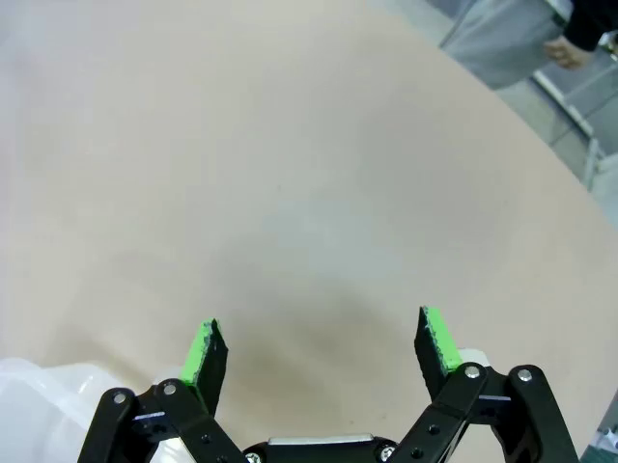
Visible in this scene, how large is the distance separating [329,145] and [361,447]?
8.64 inches

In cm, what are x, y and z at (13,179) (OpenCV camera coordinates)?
(-25.4, -5.0, 22.0)

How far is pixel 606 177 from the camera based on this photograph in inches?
48.93

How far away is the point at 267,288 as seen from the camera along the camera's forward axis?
24.0cm

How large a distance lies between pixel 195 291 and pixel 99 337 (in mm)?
84

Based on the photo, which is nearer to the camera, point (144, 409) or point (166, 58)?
point (144, 409)

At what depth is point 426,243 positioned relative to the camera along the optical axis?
0.259m

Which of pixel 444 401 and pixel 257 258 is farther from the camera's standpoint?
pixel 257 258

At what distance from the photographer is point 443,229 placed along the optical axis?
0.262m

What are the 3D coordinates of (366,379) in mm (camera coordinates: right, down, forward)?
(42, 104, 242)

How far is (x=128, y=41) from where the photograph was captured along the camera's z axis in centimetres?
24.6

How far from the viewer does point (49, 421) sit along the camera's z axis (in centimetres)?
20.3

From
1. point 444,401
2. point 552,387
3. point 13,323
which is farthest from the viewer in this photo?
point 552,387

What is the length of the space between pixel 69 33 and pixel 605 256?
60.5cm

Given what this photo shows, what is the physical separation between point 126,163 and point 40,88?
0.445 feet

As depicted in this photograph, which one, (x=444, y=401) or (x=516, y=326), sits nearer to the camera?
(x=444, y=401)

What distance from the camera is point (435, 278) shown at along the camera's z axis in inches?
10.11

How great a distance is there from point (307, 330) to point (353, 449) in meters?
0.168

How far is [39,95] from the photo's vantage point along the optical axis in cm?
23.0

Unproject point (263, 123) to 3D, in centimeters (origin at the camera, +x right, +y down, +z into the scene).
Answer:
(-3.5, -8.6, 25.3)

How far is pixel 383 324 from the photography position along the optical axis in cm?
24.8

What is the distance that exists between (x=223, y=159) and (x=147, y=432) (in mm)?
197

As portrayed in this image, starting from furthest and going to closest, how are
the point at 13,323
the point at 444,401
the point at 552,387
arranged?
the point at 552,387 > the point at 13,323 > the point at 444,401
